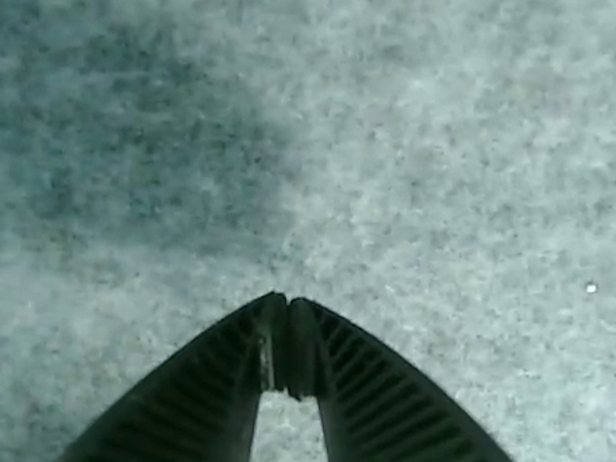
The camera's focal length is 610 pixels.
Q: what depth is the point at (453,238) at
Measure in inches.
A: Approximately 5.3 in.
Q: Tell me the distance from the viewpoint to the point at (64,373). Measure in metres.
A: It's 0.144 m away.
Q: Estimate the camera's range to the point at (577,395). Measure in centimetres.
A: Around 14.8 cm.
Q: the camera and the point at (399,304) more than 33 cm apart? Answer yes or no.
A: no
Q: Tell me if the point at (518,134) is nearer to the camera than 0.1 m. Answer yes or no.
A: no
